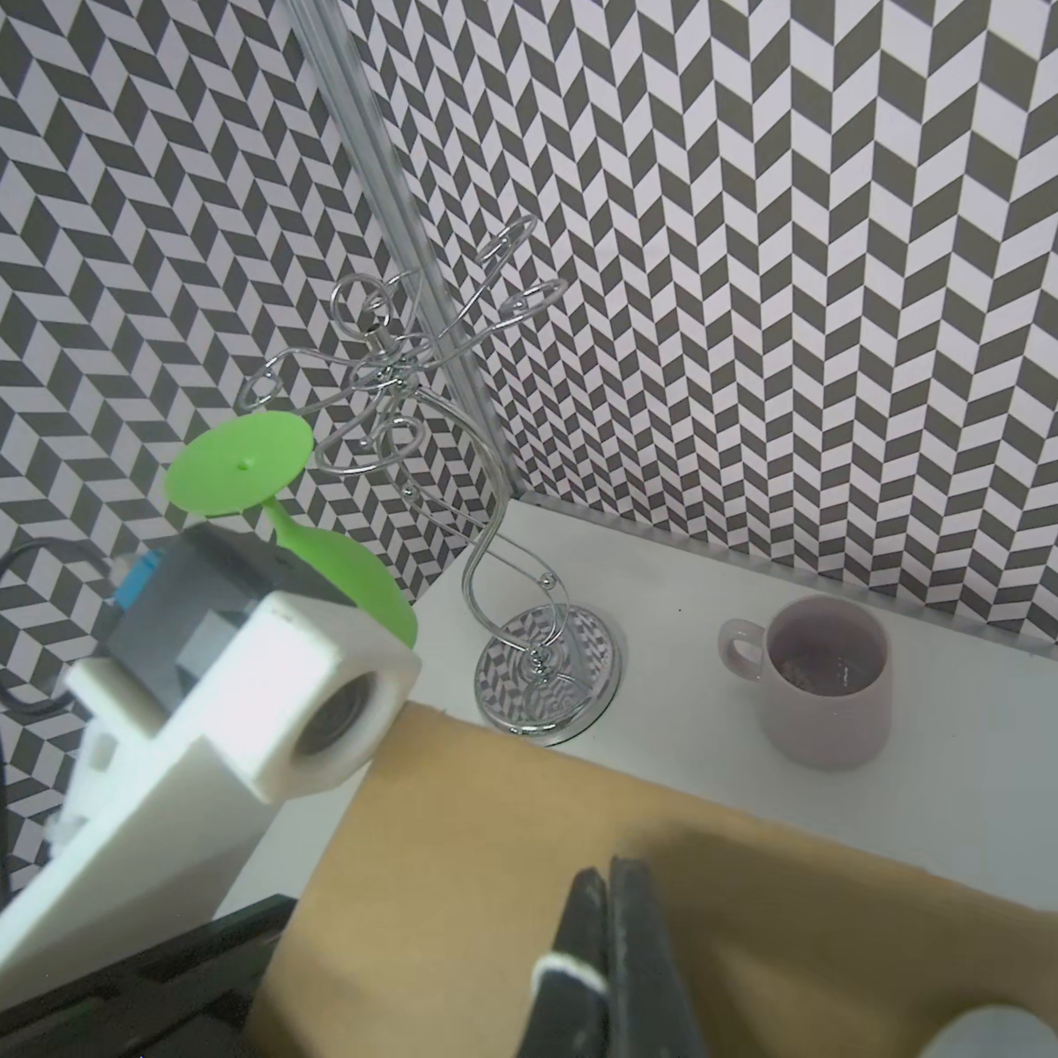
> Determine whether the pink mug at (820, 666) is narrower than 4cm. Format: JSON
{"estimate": false}
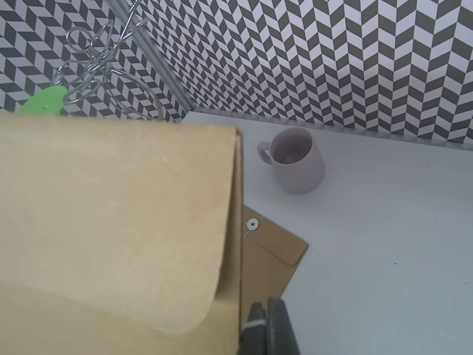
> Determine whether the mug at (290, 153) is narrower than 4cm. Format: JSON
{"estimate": false}
